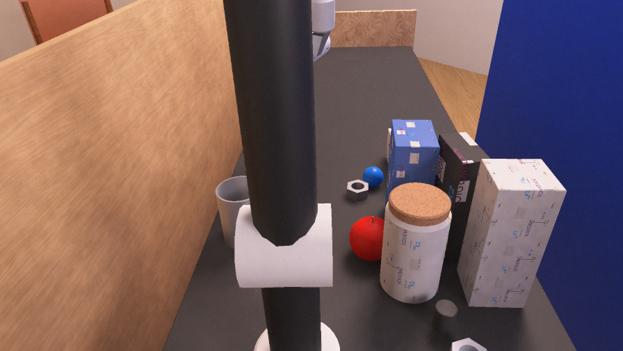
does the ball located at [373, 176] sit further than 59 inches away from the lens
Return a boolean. false
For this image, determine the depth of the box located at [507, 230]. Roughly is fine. 19 inches
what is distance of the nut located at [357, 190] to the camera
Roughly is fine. 30 inches
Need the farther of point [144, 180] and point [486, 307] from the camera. point [144, 180]
